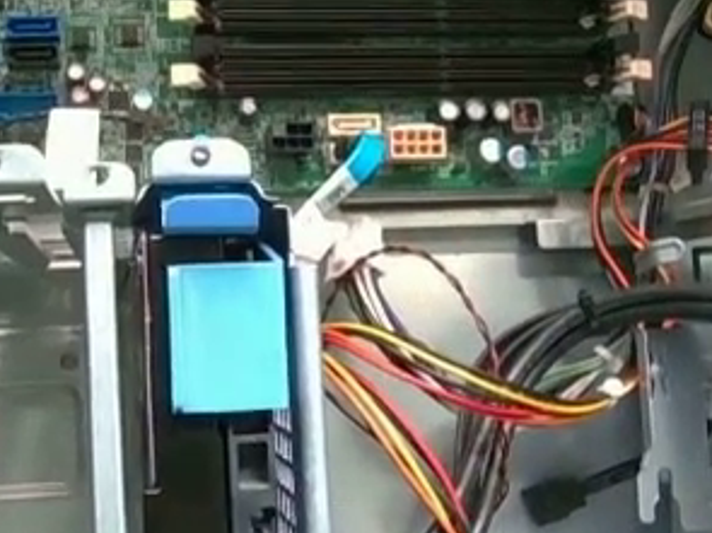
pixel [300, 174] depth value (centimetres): 31.3
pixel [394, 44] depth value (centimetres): 31.9
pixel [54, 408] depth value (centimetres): 30.3
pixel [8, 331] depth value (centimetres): 30.1
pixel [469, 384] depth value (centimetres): 25.7
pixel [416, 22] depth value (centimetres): 32.1
